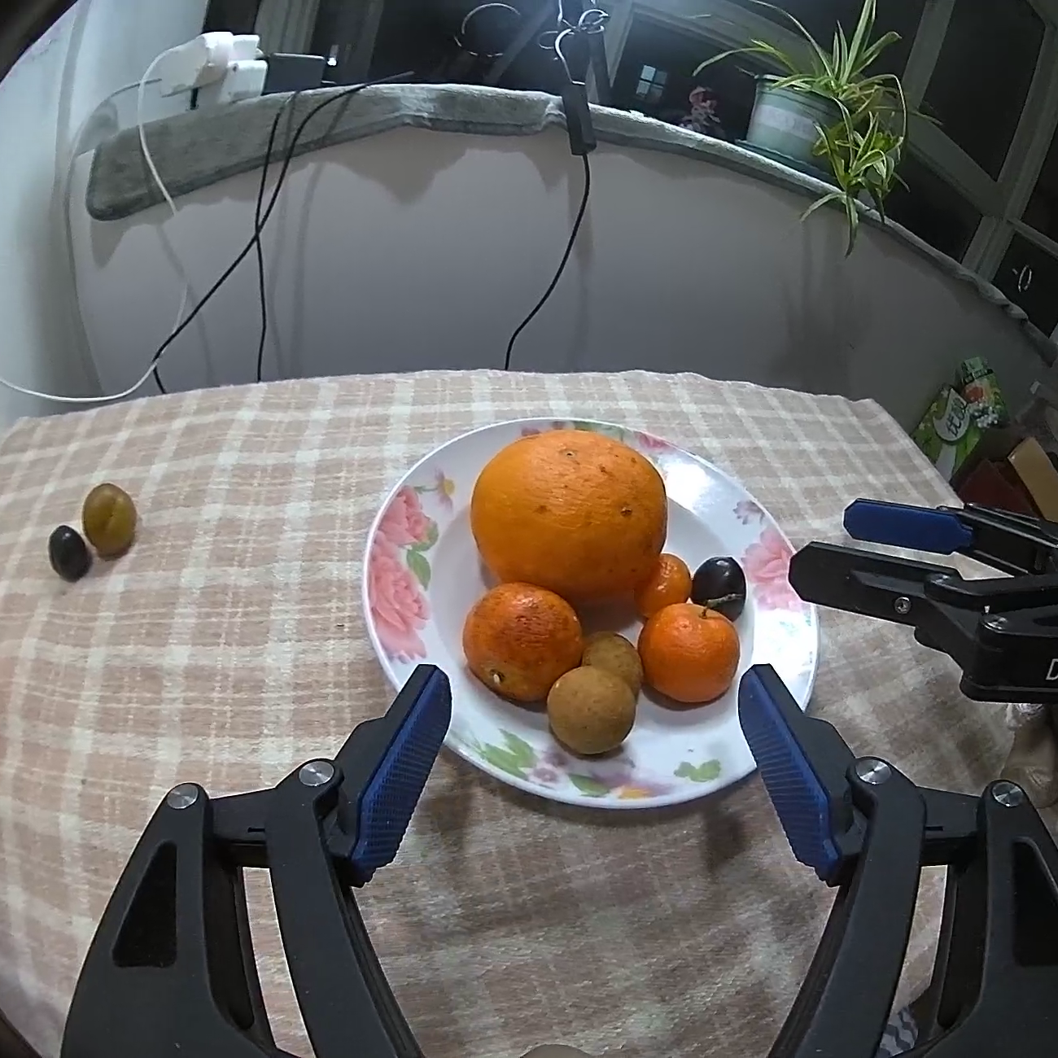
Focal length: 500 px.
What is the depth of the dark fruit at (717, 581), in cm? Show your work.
Physical size ≈ 2.4 cm
Endpoints: (695, 572), (746, 595)
Size in pixels = √((746 − 695)² + (595 − 572)²) = 56 px
Depth = focal length × physical size ÷ size in pixels = 500 × 2.4 ÷ 56 = 21.4 cm
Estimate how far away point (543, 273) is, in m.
0.428
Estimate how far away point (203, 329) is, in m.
0.341
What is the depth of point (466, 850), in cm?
13.4
